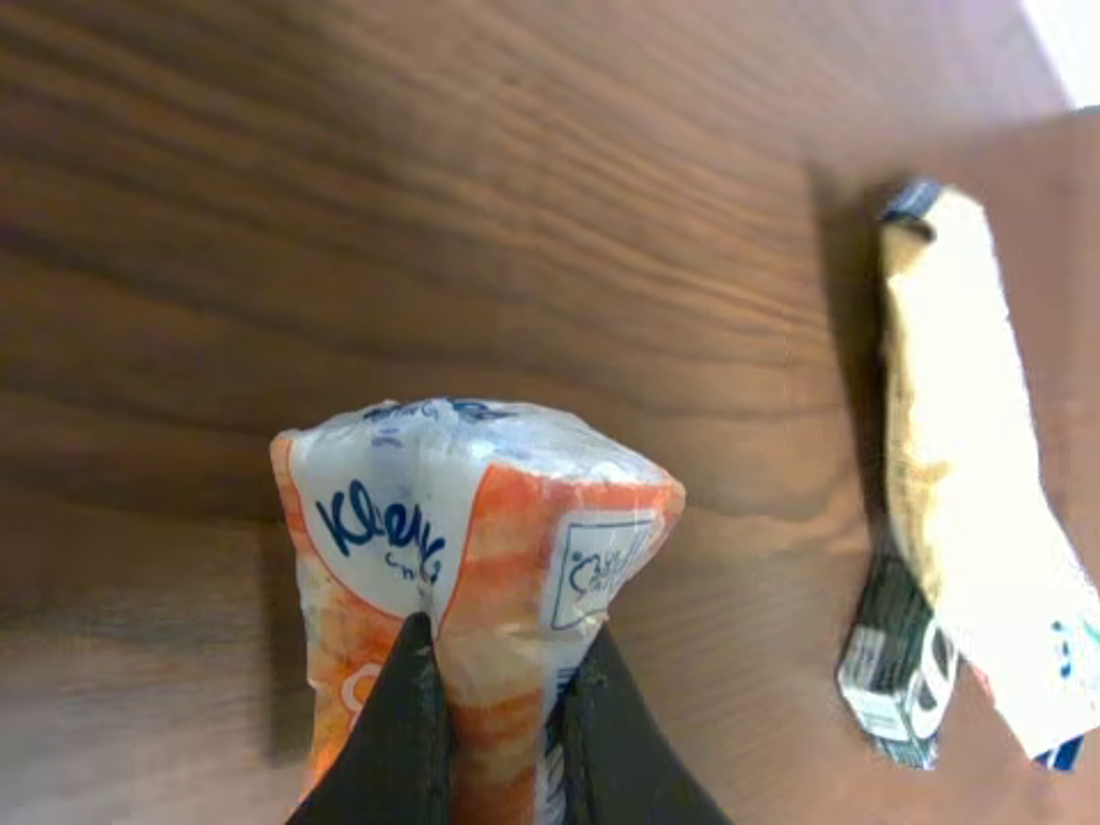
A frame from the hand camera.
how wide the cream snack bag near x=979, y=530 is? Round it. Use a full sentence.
The cream snack bag near x=979, y=530 has a width of 0.06m.

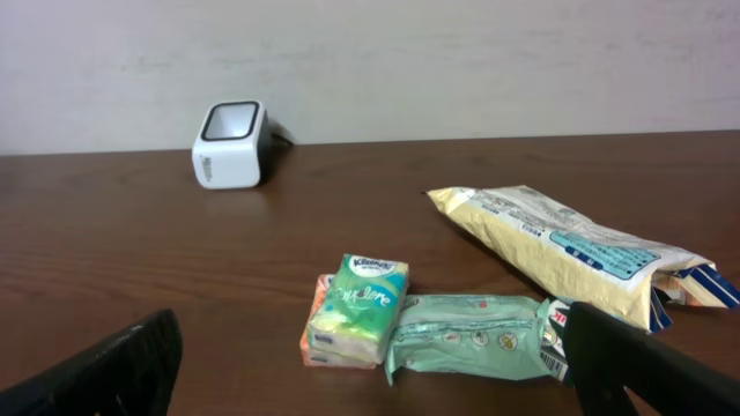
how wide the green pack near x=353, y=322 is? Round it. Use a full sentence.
The green pack near x=353, y=322 has a width of 0.05m.

